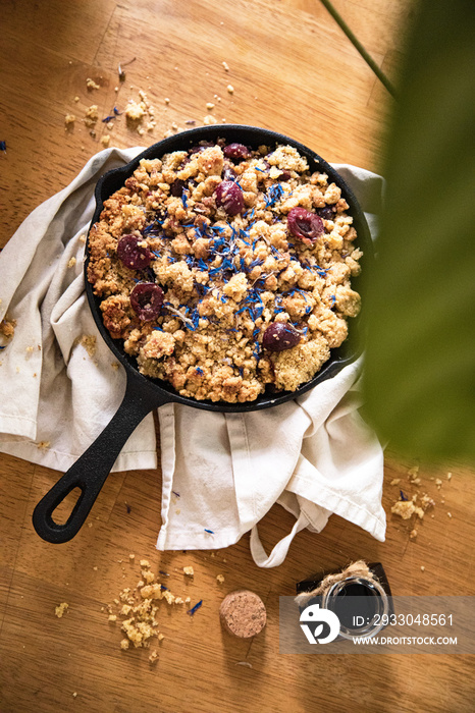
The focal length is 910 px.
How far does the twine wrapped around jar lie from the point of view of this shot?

26.6 inches

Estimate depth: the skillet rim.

25.7 inches

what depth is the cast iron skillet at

24.8 inches

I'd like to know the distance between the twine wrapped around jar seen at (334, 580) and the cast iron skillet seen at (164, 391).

7.6 inches

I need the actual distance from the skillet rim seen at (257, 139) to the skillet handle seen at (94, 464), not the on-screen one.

10.2 inches

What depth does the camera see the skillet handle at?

24.9 inches

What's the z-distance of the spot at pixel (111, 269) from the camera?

25.5 inches

